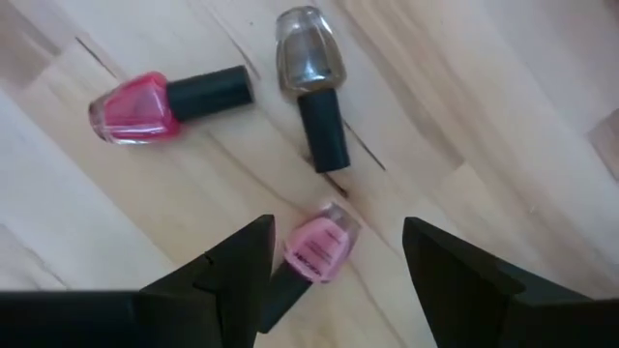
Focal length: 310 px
1. If the grey-brown bottle located at <311, 77> were shoved sideways into the darker pink bottle located at <165, 101>, which side of the grey-brown bottle located at <311, 77> would take the hit, right or left, as the camera sees it?
Left.
2. If this photo were flipped vertically, top to bottom, would the grey-brown bottle located at <311, 77> be on the left or right side of the darker pink bottle located at <165, 101>?
Right.
